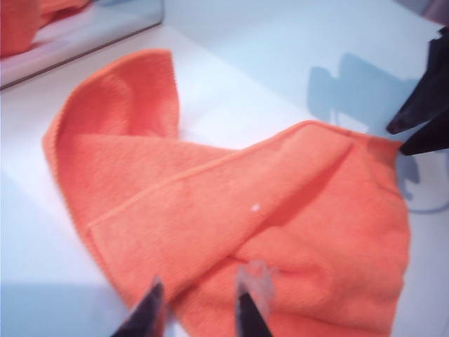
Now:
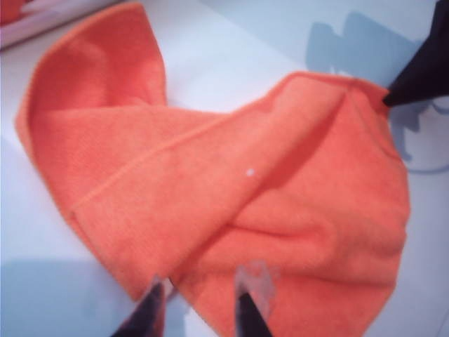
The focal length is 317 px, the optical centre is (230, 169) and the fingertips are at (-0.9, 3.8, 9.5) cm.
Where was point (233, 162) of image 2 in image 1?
[240, 196]
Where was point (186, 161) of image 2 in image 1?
[197, 192]
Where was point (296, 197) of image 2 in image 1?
[297, 236]
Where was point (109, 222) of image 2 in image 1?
[121, 242]
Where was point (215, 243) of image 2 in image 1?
[215, 274]
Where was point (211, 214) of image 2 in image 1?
[216, 244]
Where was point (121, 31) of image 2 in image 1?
[147, 70]
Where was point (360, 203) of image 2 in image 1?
[360, 248]
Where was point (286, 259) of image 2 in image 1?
[284, 297]
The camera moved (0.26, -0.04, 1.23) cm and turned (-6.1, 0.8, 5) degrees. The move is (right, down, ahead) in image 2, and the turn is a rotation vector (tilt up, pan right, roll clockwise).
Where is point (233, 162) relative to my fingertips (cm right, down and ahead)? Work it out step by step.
Match in image 1: (240, 196)
Lens distortion: small
Corrected for the turn = (240, 196) rotated by (6.1, -0.8, -5) degrees = (236, 161)
Shift in x = 236 − 233 = 3 px, too small to triangulate
Depth by eye ≈ 20.0 cm
Right of the camera = (x − centre x) × depth / focal length = (233 − 230) × 20.0 / 317 = 0.2 cm
Down from the camera = (y − centre y) × depth / focal length = (162 − 169) × 20.0 / 317 = -0.4 cm
From the fingertips = (right, down, depth) − fingertips = (0.2, -0.4, 20.0) − (-0.9, 3.8, 9.5) = (1.1, -4.2, 10.5) cm
Between the fingers? no
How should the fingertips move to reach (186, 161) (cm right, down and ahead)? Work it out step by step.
Match in image 1: (197, 192)
Lens distortion: small
Corrected for the turn = (197, 192) rotated by (6.1, -0.8, -5) degrees = (193, 161)
Shift in x = 193 − 186 = 7 px, too small to triangulate
Depth by eye ≈ 19.2 cm
Right of the camera = (x − centre x) × depth / focal length = (186 − 230) × 19.2 / 317 = -2.7 cm
Down from the camera = (y − centre y) × depth / focal length = (161 − 169) × 19.2 / 317 = -0.5 cm
From the fingertips = (right, down, depth) − fingertips = (-2.7, -0.5, 19.2) − (-0.9, 3.8, 9.5) = (-1.8, -4.3, 9.7) cm
Between the fingers? no
